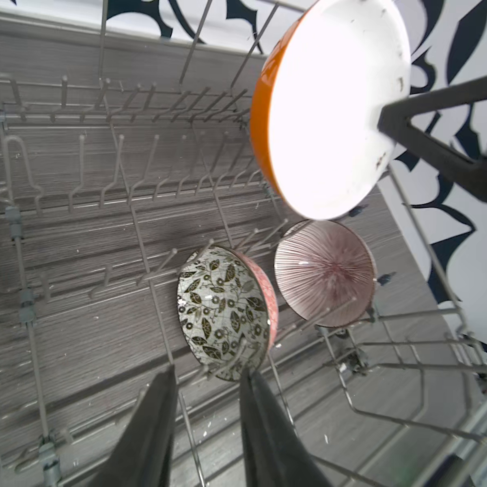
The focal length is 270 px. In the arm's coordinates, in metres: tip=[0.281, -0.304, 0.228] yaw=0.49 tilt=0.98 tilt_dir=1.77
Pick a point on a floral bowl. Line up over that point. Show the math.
Floral bowl: pixel (227, 303)
Where the gripper would land: (119, 381)
Gap right in the image: about 0.105 m
Gap up in the image: about 0.073 m
Image right, in the arm's axes = (cos(yaw), sin(yaw)) = (cos(0.49), sin(0.49)) = (0.882, 0.471)
Image up, in the arm's axes = (-sin(yaw), cos(yaw)) = (-0.471, 0.882)
Move = gap right * image right + gap up * image up = 0.105 * (0.882, 0.471) + 0.073 * (-0.471, 0.882) = (0.058, 0.114) m
Goal = tip + move = (0.281, -0.304) + (0.058, 0.114) = (0.339, -0.190) m
Distance to move = sqrt(0.058^2 + 0.114^2) = 0.128 m
Lined up before moving (within 0.02 m)? 0.128 >= 0.02, so no
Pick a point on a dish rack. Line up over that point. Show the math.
Dish rack: pixel (81, 200)
Where the gripper would land: (119, 381)
Gap right in the image: about -0.066 m
Gap up in the image: about 0.176 m
Image right, in the arm's axes = (cos(yaw), sin(yaw)) = (cos(0.49), sin(0.49)) = (0.882, 0.471)
Image up, in the arm's axes = (-sin(yaw), cos(yaw)) = (-0.471, 0.882)
Move = gap right * image right + gap up * image up = -0.066 * (0.882, 0.471) + 0.176 * (-0.471, 0.882) = (-0.141, 0.124) m
Goal = tip + move = (0.281, -0.304) + (-0.141, 0.124) = (0.140, -0.180) m
Distance to move = sqrt((-0.141)^2 + 0.124^2) = 0.188 m
Lined up before moving (within 0.02 m)? 0.188 >= 0.02, so no
